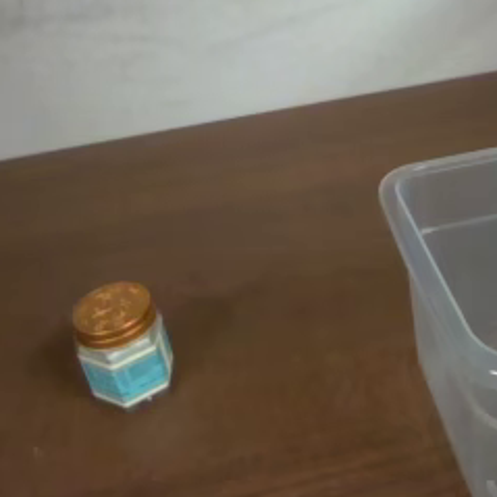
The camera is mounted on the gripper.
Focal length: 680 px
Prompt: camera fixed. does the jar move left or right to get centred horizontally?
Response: right

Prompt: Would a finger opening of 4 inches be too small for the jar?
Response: no

